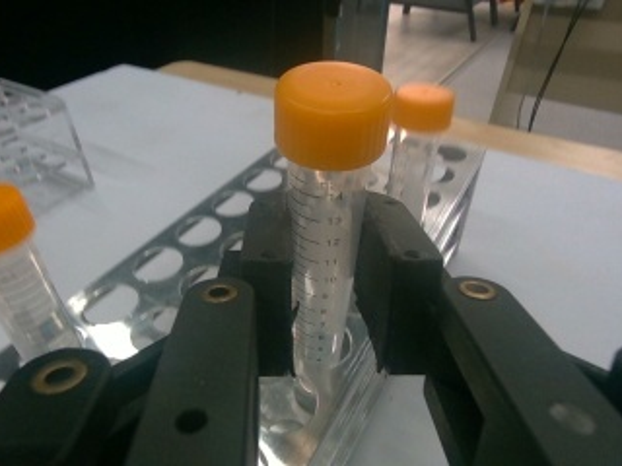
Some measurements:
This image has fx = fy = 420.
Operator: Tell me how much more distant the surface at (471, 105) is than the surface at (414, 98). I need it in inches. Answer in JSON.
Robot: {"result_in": 80.9}
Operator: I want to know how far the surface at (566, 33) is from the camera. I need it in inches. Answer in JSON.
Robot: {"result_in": 49.1}
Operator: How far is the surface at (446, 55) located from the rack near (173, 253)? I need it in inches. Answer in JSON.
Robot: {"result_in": 122.3}
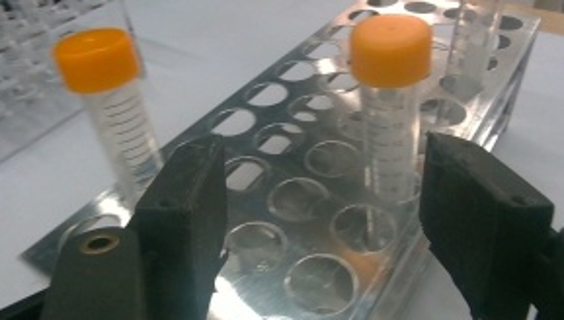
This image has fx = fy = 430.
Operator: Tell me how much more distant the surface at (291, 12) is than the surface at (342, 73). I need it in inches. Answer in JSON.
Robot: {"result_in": 9.4}
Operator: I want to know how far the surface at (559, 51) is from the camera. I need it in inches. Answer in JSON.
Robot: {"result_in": 13.3}
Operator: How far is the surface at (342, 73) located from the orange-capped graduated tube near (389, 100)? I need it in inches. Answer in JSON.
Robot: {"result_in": 3.5}
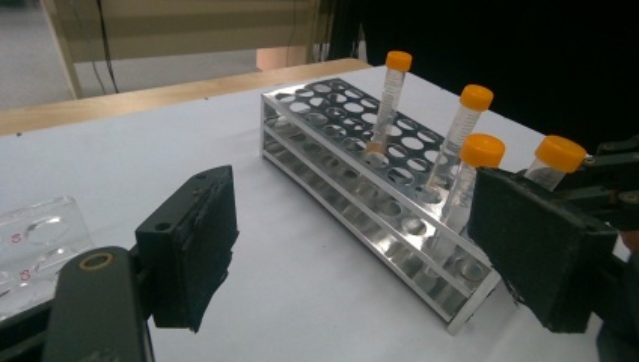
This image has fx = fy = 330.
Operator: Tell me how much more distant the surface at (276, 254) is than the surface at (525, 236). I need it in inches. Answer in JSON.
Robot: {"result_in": 6.9}
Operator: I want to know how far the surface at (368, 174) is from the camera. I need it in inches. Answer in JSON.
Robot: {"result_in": 9.3}
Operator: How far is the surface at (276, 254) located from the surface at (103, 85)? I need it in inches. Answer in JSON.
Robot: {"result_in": 60.3}
